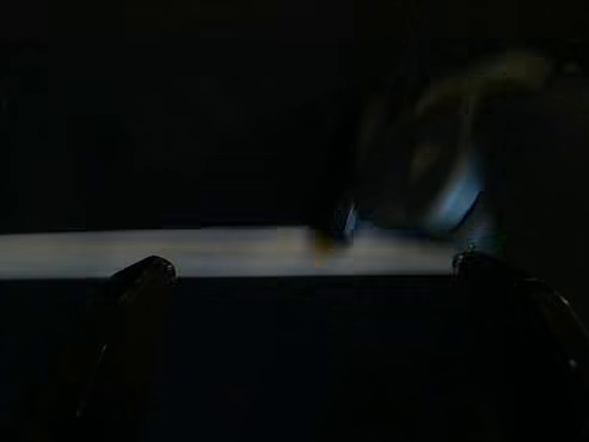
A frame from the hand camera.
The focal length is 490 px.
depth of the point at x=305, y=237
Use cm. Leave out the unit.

62.5

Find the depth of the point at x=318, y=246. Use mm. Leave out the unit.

631

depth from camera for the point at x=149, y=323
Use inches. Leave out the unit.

3.7

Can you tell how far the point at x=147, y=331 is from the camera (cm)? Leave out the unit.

9.4

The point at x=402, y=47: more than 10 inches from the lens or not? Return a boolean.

True

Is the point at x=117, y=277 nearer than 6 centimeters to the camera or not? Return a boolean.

False

